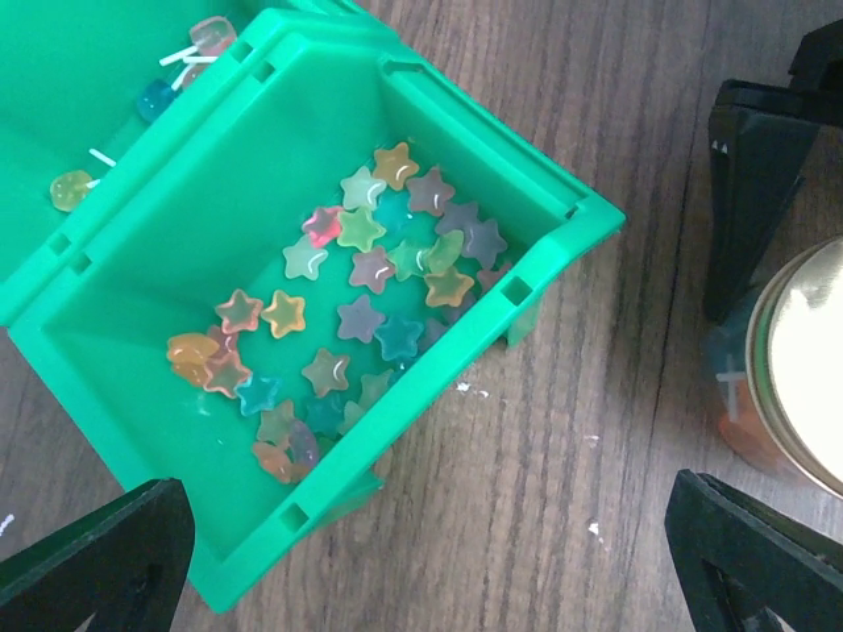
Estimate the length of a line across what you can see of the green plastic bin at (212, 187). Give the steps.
Actual size ≈ 18.4 cm
Edges: (54, 392), (393, 33)
Size in pixels = sqrt((393 - 54)^2 + (392 - 33)^2) = 494 px
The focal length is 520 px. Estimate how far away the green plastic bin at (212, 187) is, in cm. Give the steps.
Depth = focal length * actual size / size in pixels = 520 * 18.4 / 494 = 19.4 cm
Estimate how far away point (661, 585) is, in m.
0.20
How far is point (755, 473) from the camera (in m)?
0.20
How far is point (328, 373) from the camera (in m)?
0.23
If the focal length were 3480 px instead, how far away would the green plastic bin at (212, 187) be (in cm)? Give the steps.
Depth = focal length * actual size / size in pixels = 3480 * 18.4 / 494 = 129.6 cm
